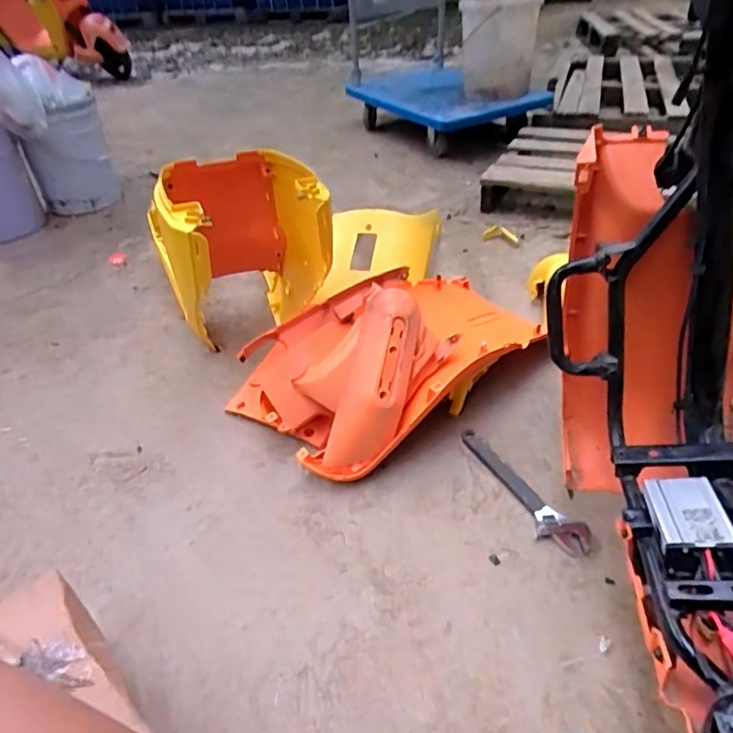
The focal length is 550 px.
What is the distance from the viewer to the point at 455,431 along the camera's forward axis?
1.040 metres

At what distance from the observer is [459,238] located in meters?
1.690

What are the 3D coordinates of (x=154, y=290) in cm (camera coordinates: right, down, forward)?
(-59.9, -21.4, 156.1)

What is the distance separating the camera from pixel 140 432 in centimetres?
105.8

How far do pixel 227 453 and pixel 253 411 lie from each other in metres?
0.095

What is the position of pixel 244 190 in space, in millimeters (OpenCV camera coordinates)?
(-252, -365, 1144)

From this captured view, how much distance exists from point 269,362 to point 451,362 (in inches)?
13.65

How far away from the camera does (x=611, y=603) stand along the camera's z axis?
2.508 ft

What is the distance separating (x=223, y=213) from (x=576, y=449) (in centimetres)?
84.8

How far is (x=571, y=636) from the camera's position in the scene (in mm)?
730

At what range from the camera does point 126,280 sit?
1.644 metres

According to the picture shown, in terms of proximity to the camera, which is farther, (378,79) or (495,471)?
(378,79)

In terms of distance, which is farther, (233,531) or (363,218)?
(363,218)

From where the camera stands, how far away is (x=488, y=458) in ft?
3.239

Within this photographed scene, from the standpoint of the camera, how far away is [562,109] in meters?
2.250

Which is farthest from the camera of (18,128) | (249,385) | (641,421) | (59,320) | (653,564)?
(18,128)

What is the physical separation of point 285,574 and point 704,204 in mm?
729

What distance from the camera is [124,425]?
3.586ft

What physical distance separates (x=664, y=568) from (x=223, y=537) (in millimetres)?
636

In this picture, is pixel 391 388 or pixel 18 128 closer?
pixel 391 388

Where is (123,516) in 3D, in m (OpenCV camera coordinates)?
(-0.414, 0.256, 0.944)

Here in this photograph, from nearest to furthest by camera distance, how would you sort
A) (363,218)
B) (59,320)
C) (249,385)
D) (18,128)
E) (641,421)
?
(641,421) → (249,385) → (363,218) → (59,320) → (18,128)

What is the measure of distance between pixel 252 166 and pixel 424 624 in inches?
35.39
